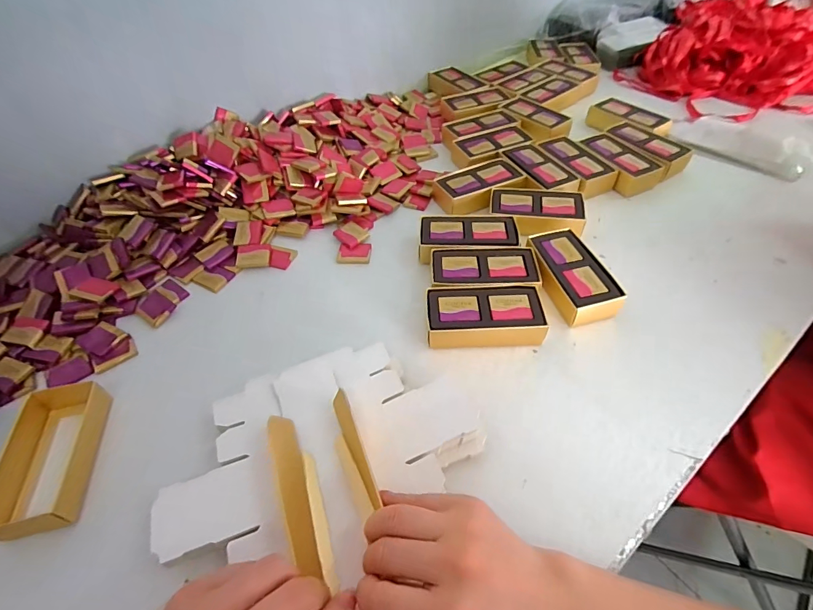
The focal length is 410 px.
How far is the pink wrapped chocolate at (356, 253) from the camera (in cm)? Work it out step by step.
Edge pixels: (337, 253), (371, 253)
True size ~ 4.2 cm
Apparent size = 371 - 337 = 34 px
Depth = focal length * true size / apparent size = 410 * 4.2 / 34 = 50.6 cm
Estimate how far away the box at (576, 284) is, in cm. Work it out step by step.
Edge pixels: (545, 232), (602, 320)
True size ~ 11.4 cm
Apparent size = sqrt((602 - 545)**2 + (320 - 232)**2) = 105 px
Depth = focal length * true size / apparent size = 410 * 11.4 / 105 = 44.5 cm
